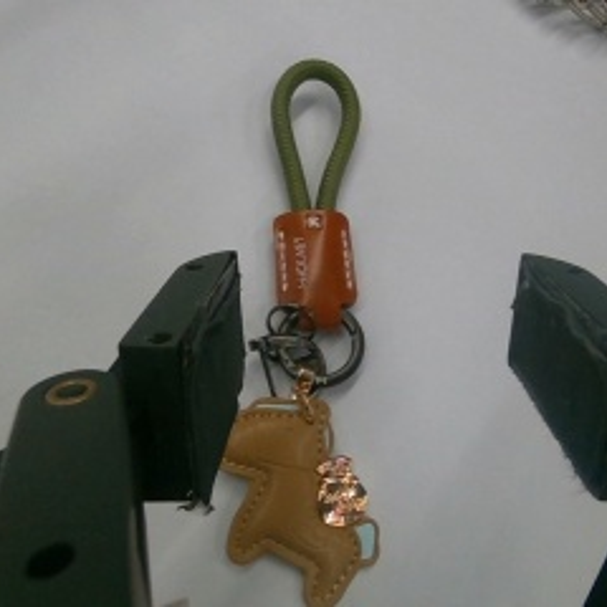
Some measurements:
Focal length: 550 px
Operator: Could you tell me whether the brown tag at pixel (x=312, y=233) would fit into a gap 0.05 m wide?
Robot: Yes.
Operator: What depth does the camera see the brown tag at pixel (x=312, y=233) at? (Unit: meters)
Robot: 0.179 m.
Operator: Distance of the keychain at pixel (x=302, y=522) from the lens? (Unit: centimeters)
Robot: 15.0 cm.
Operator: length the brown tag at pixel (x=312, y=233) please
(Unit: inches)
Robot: 1.5 in.
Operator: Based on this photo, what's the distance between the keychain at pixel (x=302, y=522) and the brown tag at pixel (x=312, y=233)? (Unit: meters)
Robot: 0.088 m.
